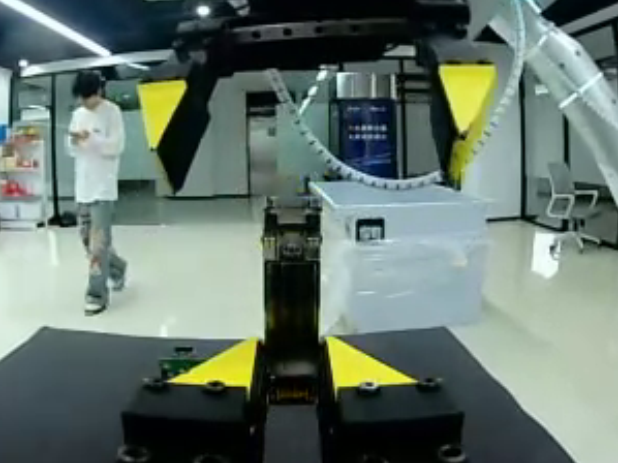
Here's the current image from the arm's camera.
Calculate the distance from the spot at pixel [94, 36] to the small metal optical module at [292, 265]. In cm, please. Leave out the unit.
575.9
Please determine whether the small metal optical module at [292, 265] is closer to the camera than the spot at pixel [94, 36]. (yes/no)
Yes
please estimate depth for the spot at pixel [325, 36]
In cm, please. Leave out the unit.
18.5
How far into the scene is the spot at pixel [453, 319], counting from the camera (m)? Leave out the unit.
2.511
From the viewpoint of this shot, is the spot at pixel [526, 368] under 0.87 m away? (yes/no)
No
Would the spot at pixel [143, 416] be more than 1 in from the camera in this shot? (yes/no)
Yes
